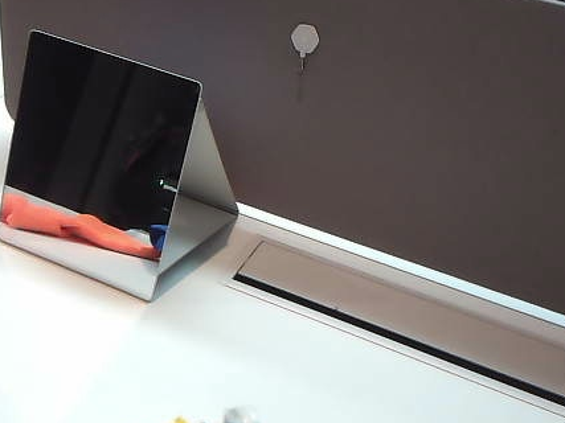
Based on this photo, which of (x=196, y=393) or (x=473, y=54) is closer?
(x=196, y=393)

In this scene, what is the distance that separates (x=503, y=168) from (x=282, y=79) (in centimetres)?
26.1

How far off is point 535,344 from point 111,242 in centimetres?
47.2

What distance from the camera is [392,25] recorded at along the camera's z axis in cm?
61.7

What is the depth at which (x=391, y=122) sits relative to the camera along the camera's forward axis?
66.5cm

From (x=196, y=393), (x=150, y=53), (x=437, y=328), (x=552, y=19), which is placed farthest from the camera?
(x=150, y=53)

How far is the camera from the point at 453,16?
594mm

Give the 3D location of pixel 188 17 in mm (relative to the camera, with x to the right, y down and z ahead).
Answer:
(-108, -224, 690)

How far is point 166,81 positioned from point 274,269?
0.839 ft

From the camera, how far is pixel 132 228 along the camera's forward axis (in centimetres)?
60.7

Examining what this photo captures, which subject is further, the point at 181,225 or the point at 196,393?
the point at 181,225

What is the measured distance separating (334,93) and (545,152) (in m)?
0.230

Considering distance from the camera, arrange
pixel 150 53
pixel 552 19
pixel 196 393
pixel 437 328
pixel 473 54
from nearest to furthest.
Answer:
pixel 196 393 < pixel 552 19 < pixel 473 54 < pixel 437 328 < pixel 150 53

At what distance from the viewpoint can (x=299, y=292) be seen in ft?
2.215

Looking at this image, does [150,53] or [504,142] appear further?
[150,53]

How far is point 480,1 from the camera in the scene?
22.86 inches

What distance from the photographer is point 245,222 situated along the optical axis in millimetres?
782

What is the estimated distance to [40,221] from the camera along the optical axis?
2.092ft

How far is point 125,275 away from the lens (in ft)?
2.023

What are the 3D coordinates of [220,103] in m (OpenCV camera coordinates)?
(-0.075, -0.131, 0.726)

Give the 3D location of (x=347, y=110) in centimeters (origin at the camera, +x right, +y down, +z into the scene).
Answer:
(7.3, -11.4, 67.5)

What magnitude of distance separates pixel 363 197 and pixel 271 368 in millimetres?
247

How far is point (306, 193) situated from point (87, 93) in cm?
28.4
